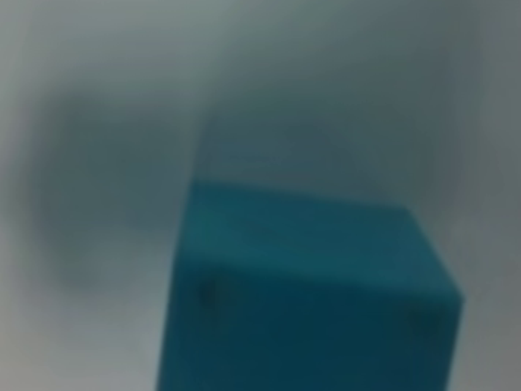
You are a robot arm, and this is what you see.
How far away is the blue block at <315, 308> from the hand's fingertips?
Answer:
about 1.0 cm
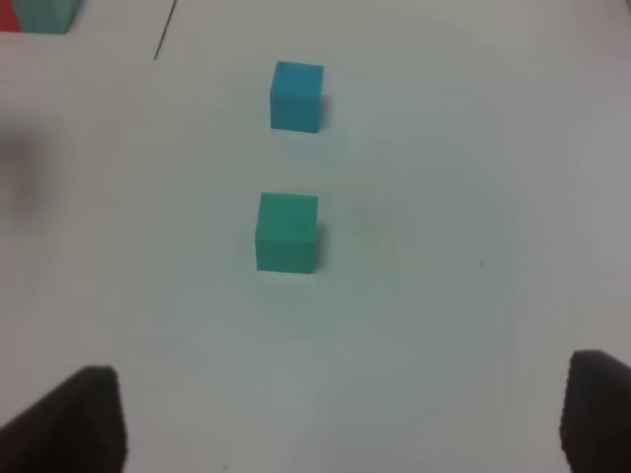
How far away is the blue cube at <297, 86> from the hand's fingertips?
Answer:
about 39.8 cm
